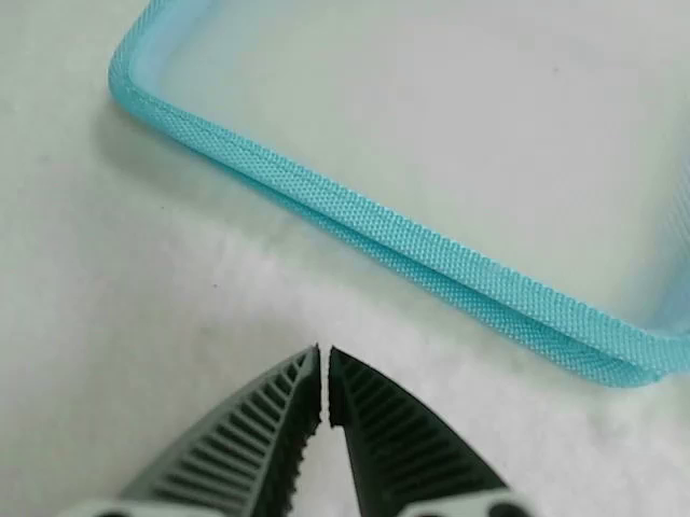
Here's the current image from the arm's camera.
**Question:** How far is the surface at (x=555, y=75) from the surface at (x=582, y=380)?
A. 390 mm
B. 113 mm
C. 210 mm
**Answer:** B

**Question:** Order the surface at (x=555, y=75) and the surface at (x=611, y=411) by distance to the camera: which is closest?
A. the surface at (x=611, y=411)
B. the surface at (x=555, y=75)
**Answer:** A

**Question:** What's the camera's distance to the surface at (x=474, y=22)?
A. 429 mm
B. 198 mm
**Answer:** B

